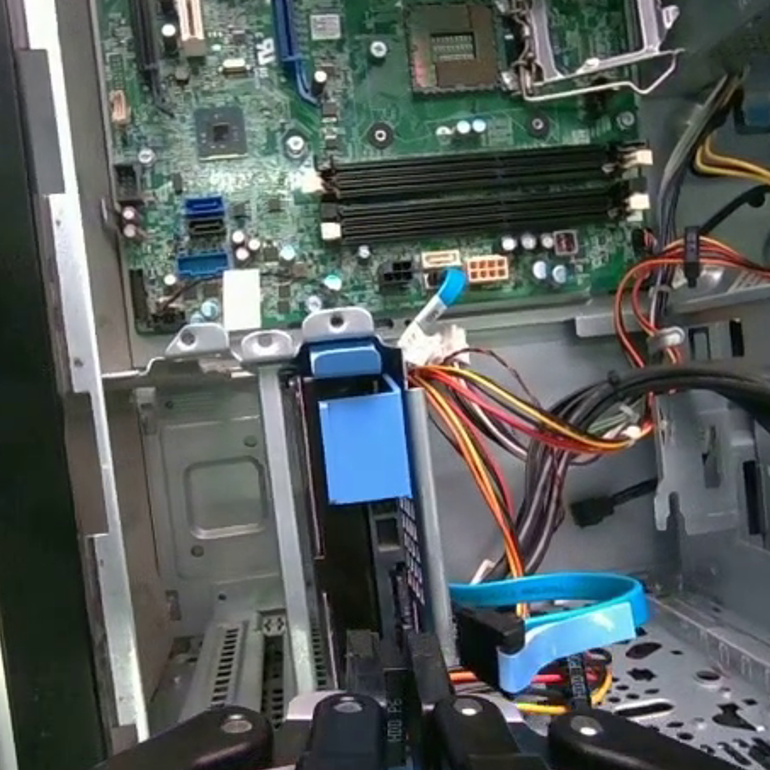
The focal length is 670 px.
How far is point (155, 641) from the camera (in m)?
0.27
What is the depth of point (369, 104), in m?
0.30
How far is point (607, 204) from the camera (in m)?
0.31
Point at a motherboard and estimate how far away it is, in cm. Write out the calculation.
Pixel: (328, 143)
Endpoints: (113, 159), (637, 124)
Size in the image = √((637 − 113)² + (159 − 124)²) = 525 px
True size ≈ 24.0 cm
Distance from the camera = focal length × true size / size in the image = 670 × 24.0 / 525 = 30.6 cm
